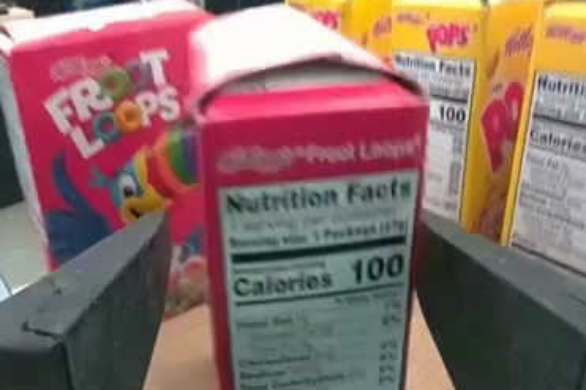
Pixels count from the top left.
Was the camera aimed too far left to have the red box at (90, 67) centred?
No
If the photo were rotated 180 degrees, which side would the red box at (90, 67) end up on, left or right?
Right
